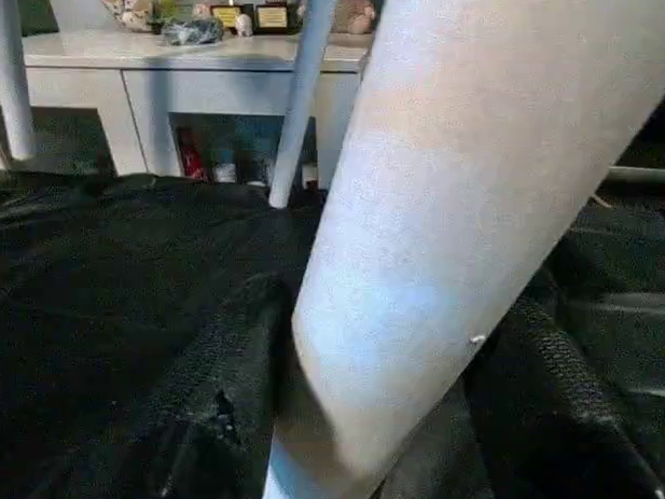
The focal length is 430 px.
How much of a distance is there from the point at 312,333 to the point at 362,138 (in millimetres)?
37

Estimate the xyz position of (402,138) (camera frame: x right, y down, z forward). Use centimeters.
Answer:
(1.0, -1.6, 6.1)

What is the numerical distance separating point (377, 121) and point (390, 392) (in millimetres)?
47

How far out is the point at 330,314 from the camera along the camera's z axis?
0.08 m

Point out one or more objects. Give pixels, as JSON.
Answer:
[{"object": "white cabinet", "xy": [155, 59]}]

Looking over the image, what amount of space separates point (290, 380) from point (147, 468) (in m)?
0.04

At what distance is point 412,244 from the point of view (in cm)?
6.4

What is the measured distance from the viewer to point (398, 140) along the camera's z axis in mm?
61

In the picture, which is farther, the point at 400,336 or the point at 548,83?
the point at 400,336

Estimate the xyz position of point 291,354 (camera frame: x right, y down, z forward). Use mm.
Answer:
(-8, 21, 88)

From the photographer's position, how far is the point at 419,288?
6.7 cm

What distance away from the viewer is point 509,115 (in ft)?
0.17

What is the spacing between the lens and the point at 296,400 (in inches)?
3.44

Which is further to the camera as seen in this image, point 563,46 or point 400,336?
point 400,336

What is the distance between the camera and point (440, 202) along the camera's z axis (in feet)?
0.20

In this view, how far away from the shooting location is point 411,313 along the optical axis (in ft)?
0.23
